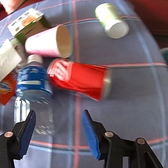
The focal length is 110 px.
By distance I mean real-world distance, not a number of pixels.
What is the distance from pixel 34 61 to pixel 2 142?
178 millimetres

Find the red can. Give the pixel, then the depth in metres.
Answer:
(78, 78), 0.162 metres

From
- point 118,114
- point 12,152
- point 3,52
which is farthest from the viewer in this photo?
point 3,52

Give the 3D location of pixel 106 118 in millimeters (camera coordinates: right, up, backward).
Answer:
(40, -58, -184)

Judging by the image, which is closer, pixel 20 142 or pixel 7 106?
pixel 20 142

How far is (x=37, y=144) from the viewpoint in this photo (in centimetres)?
17.7

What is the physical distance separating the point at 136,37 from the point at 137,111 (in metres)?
0.17

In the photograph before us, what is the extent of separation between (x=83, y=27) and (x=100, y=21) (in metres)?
0.05

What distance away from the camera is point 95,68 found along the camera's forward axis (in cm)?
16.6

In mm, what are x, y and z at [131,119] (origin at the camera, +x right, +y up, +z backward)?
(84, -59, -178)

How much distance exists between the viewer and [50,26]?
284mm

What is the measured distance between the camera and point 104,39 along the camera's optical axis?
0.832ft

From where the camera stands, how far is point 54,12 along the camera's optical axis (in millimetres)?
341

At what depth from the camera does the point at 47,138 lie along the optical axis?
181mm

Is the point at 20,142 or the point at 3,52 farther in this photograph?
the point at 3,52

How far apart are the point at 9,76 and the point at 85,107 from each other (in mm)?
177

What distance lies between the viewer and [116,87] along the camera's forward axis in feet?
0.67

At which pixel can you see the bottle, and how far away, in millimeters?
(32,80), 169 millimeters

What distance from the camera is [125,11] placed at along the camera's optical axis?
29.1 centimetres
